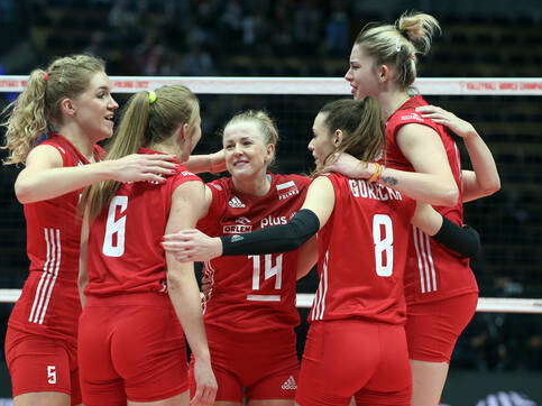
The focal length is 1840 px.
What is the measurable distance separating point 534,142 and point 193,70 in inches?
299

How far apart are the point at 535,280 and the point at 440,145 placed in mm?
17239

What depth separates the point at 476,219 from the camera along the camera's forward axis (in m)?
24.9

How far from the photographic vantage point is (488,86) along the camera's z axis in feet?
41.1

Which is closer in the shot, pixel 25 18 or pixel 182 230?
pixel 182 230

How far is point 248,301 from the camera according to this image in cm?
907

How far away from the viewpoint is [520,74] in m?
33.2

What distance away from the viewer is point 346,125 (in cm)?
893

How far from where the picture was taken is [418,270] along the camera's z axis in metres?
9.17

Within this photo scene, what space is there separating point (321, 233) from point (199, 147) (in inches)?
636

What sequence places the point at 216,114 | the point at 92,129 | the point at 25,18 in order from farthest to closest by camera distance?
1. the point at 25,18
2. the point at 216,114
3. the point at 92,129

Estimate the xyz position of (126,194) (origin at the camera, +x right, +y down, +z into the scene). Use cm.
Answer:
(-66, -4, 834)

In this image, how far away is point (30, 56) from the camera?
35.5 m

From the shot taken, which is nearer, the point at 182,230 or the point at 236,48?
the point at 182,230

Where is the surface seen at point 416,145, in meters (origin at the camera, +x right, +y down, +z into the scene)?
(0.69, -0.27, 8.69)

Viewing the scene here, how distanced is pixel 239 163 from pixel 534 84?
12.9 feet

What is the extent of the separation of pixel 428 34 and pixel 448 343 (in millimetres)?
1630

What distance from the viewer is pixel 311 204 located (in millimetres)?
8269

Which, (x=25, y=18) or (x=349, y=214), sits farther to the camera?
(x=25, y=18)

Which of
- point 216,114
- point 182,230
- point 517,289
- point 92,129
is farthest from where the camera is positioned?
point 216,114

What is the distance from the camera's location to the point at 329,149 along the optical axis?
8.97m

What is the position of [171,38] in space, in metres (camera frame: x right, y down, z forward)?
(-1.90, -3.13, 35.05)

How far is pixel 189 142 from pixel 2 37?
28.2 m
